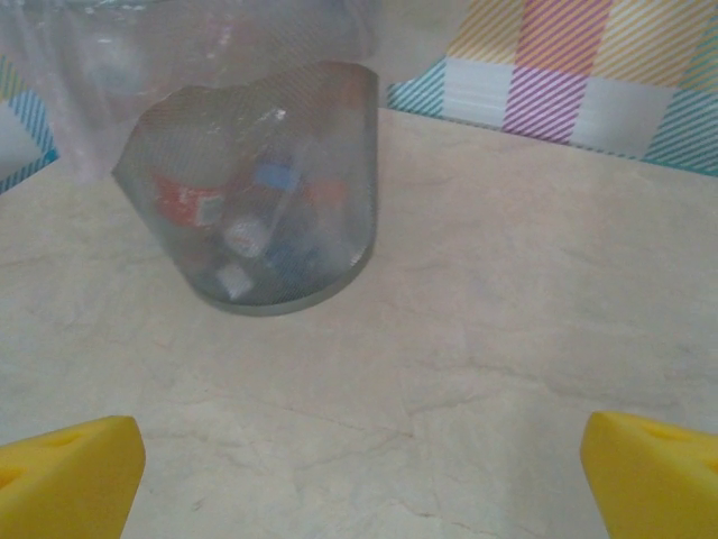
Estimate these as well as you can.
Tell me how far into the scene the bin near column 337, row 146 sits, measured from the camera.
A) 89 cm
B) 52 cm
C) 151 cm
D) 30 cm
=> D
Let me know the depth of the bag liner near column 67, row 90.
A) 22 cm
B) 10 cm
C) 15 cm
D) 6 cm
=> A
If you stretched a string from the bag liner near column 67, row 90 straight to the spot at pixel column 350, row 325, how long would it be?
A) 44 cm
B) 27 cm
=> B
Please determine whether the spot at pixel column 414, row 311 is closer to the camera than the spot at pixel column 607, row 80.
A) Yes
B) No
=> A
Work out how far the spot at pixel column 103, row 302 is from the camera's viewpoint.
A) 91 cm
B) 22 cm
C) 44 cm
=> C
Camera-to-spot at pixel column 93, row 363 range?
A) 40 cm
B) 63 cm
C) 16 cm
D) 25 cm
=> A
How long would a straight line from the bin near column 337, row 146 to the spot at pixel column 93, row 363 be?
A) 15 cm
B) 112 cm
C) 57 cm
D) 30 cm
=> D
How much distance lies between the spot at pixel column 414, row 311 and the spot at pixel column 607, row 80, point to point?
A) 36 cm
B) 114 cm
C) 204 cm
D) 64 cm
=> A
